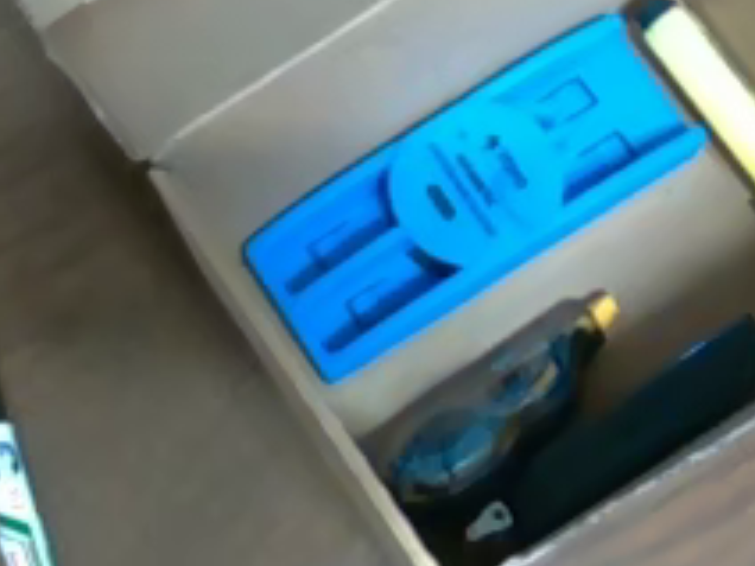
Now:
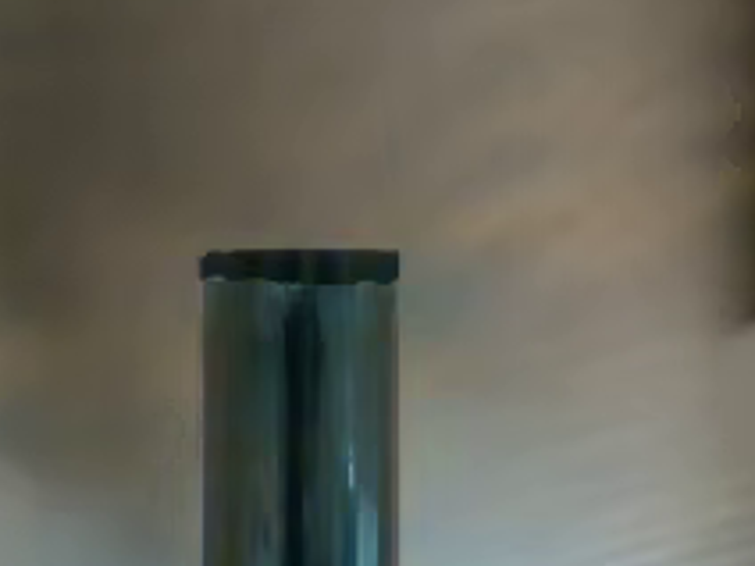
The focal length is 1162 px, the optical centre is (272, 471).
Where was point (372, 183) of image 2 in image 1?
[20, 278]
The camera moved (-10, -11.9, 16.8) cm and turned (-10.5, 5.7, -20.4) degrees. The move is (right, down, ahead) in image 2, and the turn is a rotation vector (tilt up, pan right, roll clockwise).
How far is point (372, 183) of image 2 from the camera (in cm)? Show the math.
Same point in image 1: (20, 278)
Lens distortion: small
With the camera's turn undone = (20, 278) rotated by (10.5, -5.7, 20.4) degrees = (11, -59)
Disparity in x = 11 − 372 = -361 px
Pixels from centre = 11 − 272 = -261 px
Depth = (focal length × move right − pixels from centre × move ahead) / disparity = (1162 × (-10) − (-261) × 16.8) / (-361) = (-11620 − (-4384.8)) / (-361) = -7235.2 / (-361) = 20.0 cm
